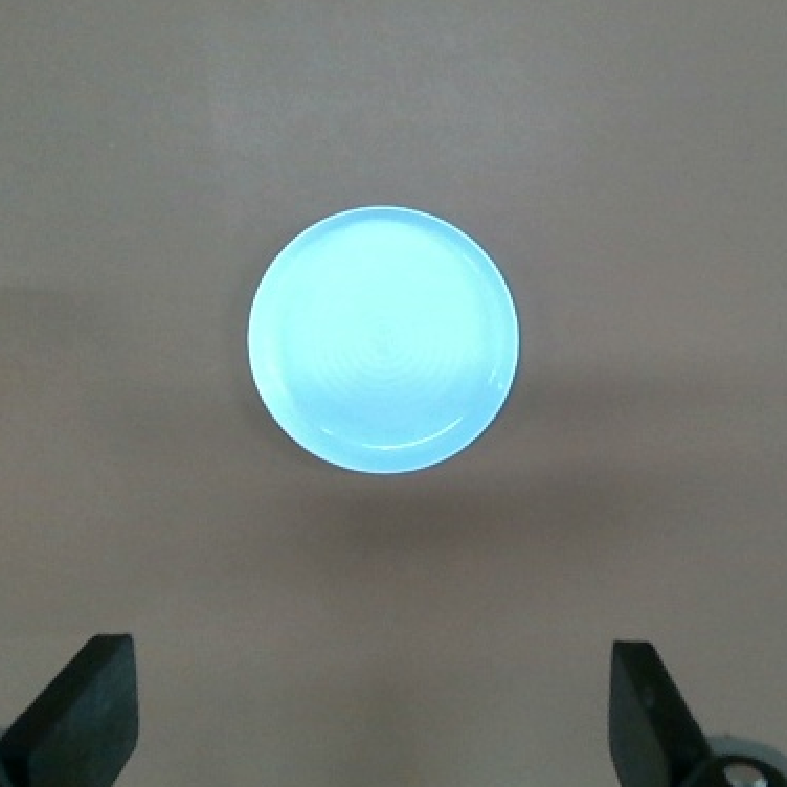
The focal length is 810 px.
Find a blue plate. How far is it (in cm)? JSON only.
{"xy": [384, 319], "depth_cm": 56.8}
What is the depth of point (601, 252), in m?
0.565
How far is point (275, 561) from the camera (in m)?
0.599
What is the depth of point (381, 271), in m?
0.562
